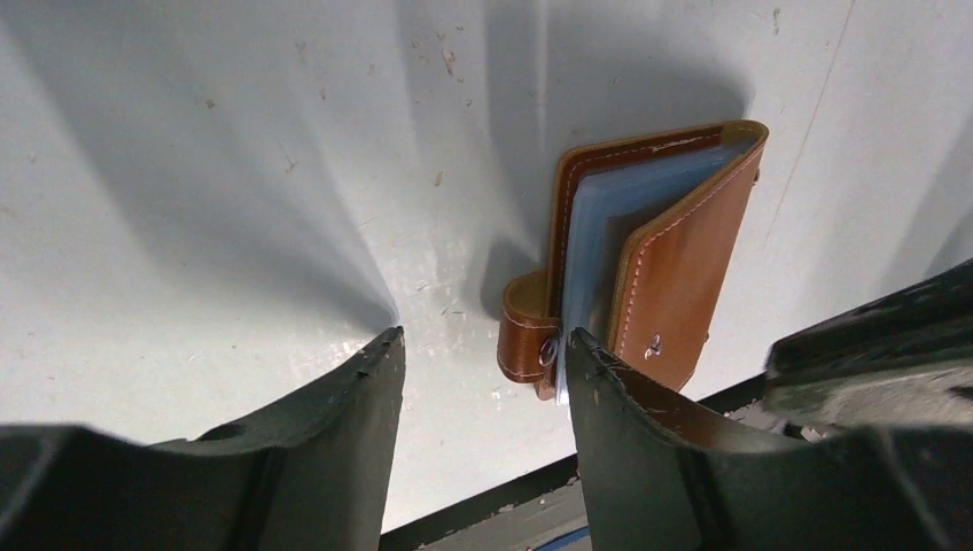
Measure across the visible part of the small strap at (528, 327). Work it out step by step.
Real size ≈ 3.5 cm
Endpoints: (523, 383), (535, 272)
Size in pixels = sqrt((535 - 523)^2 + (383 - 272)^2) = 112 px
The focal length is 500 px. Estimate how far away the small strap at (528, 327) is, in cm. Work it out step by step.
Distance = focal length * real size / size in pixels = 500 * 3.5 / 112 = 15.6 cm
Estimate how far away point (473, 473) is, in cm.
21.4
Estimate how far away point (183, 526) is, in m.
0.05
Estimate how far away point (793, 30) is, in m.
0.14
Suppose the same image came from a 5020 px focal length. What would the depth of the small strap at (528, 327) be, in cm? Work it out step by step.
Distance = focal length * real size / size in pixels = 5020 * 3.5 / 112 = 156.9 cm
